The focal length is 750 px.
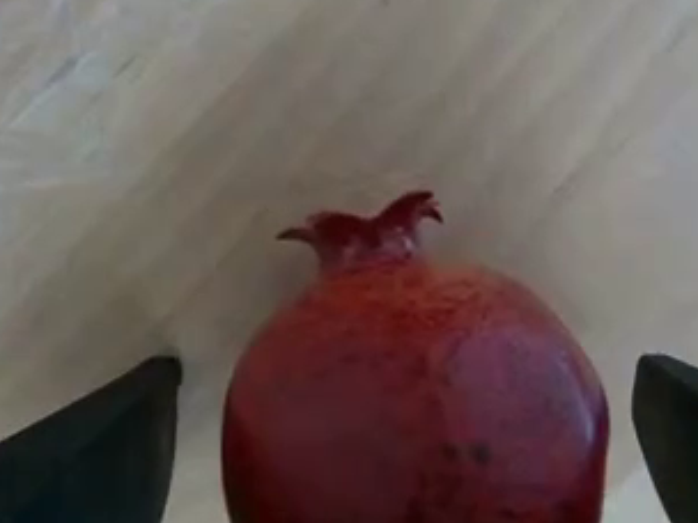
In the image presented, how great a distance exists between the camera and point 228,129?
0.319ft

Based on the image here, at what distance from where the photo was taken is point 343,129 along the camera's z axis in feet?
0.329

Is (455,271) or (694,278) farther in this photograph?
(694,278)

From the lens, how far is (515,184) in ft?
0.353

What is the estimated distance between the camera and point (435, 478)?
73mm

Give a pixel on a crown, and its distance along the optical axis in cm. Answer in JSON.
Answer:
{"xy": [370, 242], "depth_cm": 9.2}

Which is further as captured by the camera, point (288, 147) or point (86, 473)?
point (288, 147)

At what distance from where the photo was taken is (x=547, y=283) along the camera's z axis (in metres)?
0.113

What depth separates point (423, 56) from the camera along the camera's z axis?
0.100 meters

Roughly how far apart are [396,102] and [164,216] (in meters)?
0.035

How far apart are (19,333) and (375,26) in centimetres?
6.3

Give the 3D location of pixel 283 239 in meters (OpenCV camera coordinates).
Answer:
(-0.009, -0.003, 0.103)

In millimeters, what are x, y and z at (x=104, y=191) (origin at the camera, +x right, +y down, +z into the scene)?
(-32, -9, 96)

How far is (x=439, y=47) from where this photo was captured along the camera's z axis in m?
0.100

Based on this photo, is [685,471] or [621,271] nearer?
[685,471]

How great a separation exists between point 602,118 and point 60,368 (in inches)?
3.32

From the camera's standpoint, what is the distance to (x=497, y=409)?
0.247 ft

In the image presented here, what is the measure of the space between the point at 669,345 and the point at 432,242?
0.045 m
